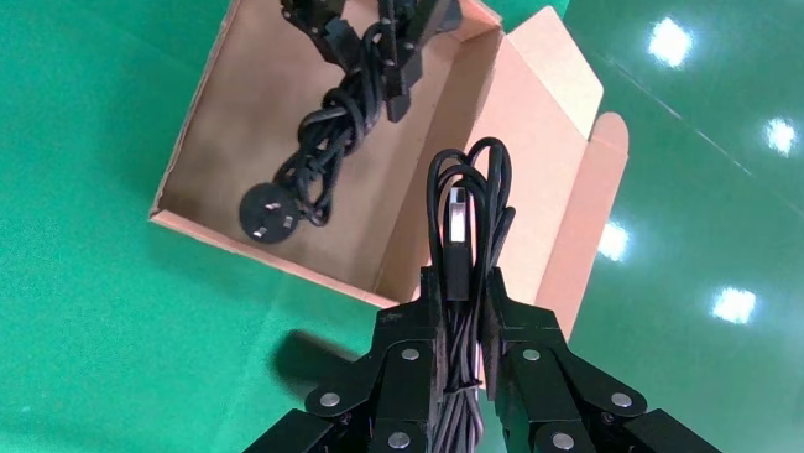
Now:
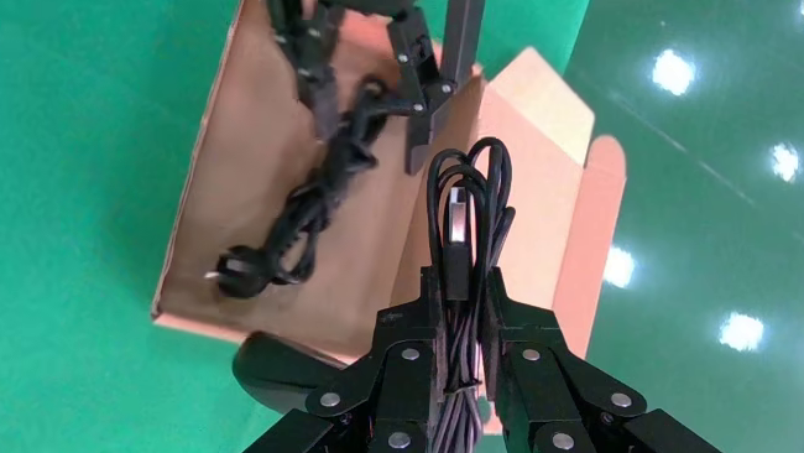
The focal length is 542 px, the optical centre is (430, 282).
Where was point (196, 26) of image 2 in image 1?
out of view
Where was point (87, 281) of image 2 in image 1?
[82, 226]
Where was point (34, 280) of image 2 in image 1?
[29, 223]
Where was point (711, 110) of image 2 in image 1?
[709, 76]
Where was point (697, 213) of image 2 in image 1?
[691, 179]
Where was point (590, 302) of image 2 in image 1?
[583, 271]
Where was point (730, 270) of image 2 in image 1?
[723, 238]
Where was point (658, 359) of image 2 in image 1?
[650, 324]
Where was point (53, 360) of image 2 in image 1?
[50, 304]
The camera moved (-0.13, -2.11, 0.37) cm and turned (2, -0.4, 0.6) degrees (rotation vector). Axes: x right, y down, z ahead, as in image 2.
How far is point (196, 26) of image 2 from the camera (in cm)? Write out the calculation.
In image 1: out of view, so can't triangulate
Depth by eye ≈ 36.0 cm
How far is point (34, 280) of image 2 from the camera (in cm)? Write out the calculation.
In image 1: (29, 223)
Lens distortion: small
Without the rotation = (29, 223) rotated by (-2, 0.4, -0.6) degrees = (36, 246)
Parallax in y = 246 - 280 = -34 px
Pixels from centre = 246 - 282 = -36 px
Depth = (focal length × move down - pixels from centre × move ahead) / parallax = (542 × (-2.11) - (-36) × 0.37) / (-34) = (-1143.62 - (-13.32)) / (-34) = -1130.3 / (-34) = 33.2 cm
